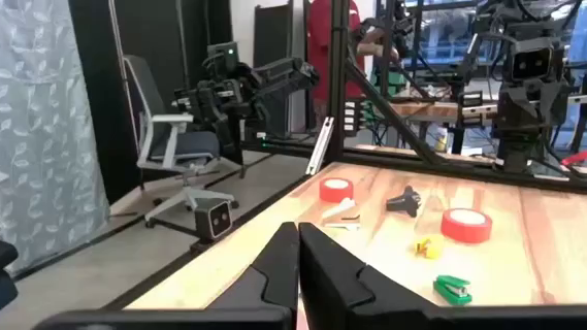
In the photo, the red tape roll at 466,225 is found to the right of the gripper.
Along where the gripper points, the separation between its tips and the red tape roll at 466,225 is 306 millimeters.
